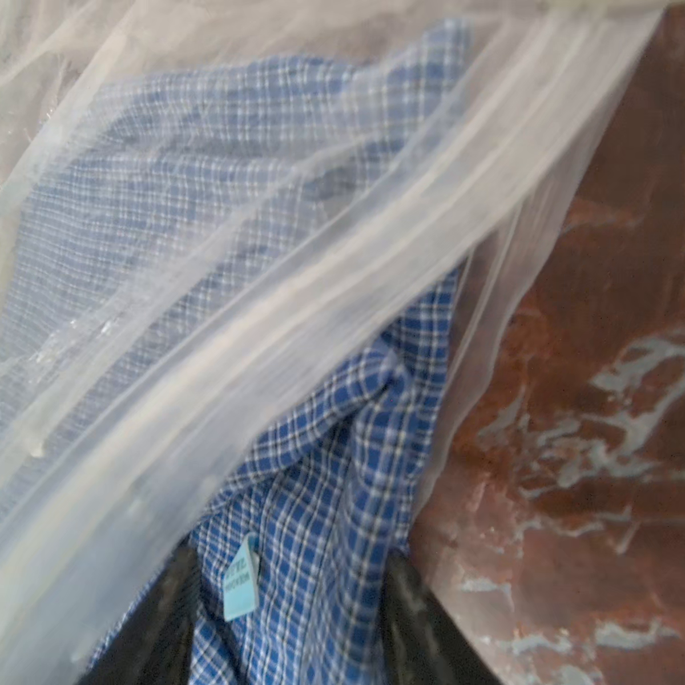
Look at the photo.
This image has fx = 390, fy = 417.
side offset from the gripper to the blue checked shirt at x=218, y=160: left by 2 cm
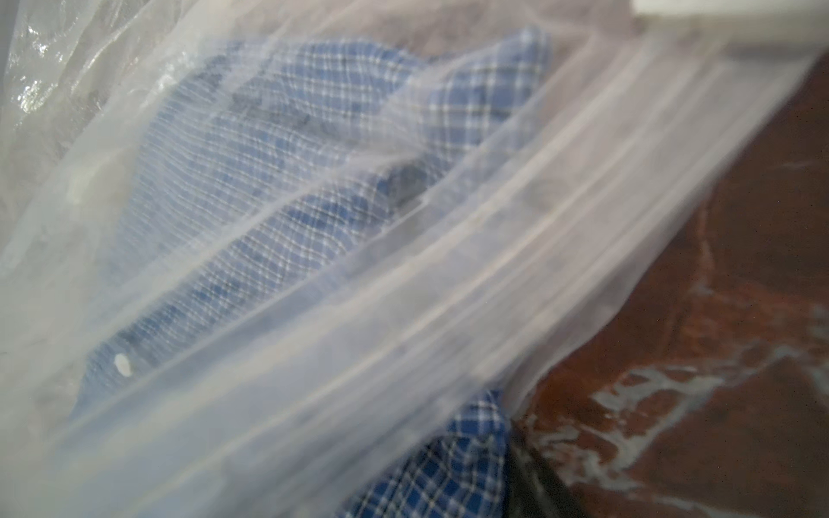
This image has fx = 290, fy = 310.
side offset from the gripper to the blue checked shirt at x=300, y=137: left by 4 cm
